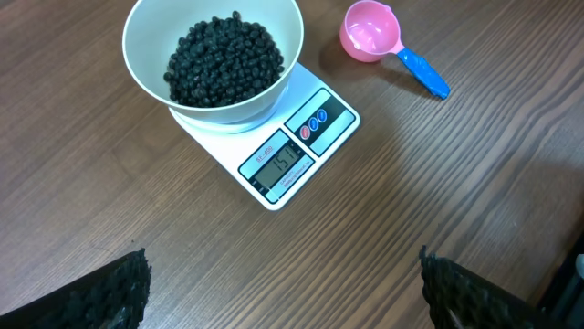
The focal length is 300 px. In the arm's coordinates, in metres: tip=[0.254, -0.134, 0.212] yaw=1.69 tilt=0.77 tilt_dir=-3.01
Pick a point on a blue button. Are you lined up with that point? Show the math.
Blue button: at (321, 114)
Going straight down, the gripper lands at: (294, 264)
Offset right in the image ≈ 0.031 m
Offset up in the image ≈ 0.164 m
Image right, in the arm's axes = (cos(yaw), sin(yaw)) = (cos(1.69), sin(1.69)) = (-0.119, 0.993)
Image up, in the arm's axes = (-sin(yaw), cos(yaw)) = (-0.993, -0.119)
Move = offset right · image right + offset up · image up = 0.031 · (-0.119, 0.993) + 0.164 · (-0.993, -0.119) = (-0.167, 0.011) m
Target = tip + move = (0.254, -0.134) + (-0.167, 0.011) = (0.087, -0.123) m
Distance to move = √((-0.167)² + 0.011²) = 0.167 m
Lined up (within 0.02 m)? 0.167 ≥ 0.02, so no
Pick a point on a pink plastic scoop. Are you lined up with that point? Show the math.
Pink plastic scoop: at (370, 26)
Going straight down, the gripper lands at: (294, 264)
Offset right in the image ≈ 0.097 m
Offset up in the image ≈ 0.292 m
Image right, in the arm's axes = (cos(yaw), sin(yaw)) = (cos(1.69), sin(1.69)) = (-0.119, 0.993)
Image up, in the arm's axes = (-sin(yaw), cos(yaw)) = (-0.993, -0.119)
Move = offset right · image right + offset up · image up = 0.097 · (-0.119, 0.993) + 0.292 · (-0.993, -0.119) = (-0.301, 0.062) m
Target = tip + move = (0.254, -0.134) + (-0.301, 0.062) = (-0.047, -0.072) m
Distance to move = √((-0.301)² + 0.062²) = 0.307 m
Lined up (within 0.02 m)? 0.307 ≥ 0.02, so no
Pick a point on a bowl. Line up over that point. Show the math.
Bowl: at (161, 18)
Going straight down, the gripper lands at: (294, 264)
Offset right in the image ≈ -0.139 m
Offset up in the image ≈ 0.241 m
Image right, in the arm's axes = (cos(yaw), sin(yaw)) = (cos(1.69), sin(1.69)) = (-0.119, 0.993)
Image up, in the arm's axes = (-sin(yaw), cos(yaw)) = (-0.993, -0.119)
Move = offset right · image right + offset up · image up = -0.139 · (-0.119, 0.993) + 0.241 · (-0.993, -0.119) = (-0.223, -0.167) m
Target = tip + move = (0.254, -0.134) + (-0.223, -0.167) = (0.031, -0.301) m
Distance to move = √((-0.223)² + (-0.167)²) = 0.279 m
Lined up already (within 0.02 m)? 0.279 ≥ 0.02, so no
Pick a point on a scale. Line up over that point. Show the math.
Scale: at (272, 149)
Going straight down, the gripper lands at: (294, 264)
Offset right in the image ≈ -0.024 m
Offset up in the image ≈ 0.120 m
Image right, in the arm's axes = (cos(yaw), sin(yaw)) = (cos(1.69), sin(1.69)) = (-0.119, 0.993)
Image up, in the arm's axes = (-sin(yaw), cos(yaw)) = (-0.993, -0.119)
Move = offset right · image right + offset up · image up = -0.024 · (-0.119, 0.993) + 0.120 · (-0.993, -0.119) = (-0.116, -0.038) m
Target = tip + move = (0.254, -0.134) + (-0.116, -0.038) = (0.138, -0.172) m
Distance to move = √((-0.116)² + (-0.038)²) = 0.122 m
Lined up already (within 0.02 m)? 0.122 ≥ 0.02, so no
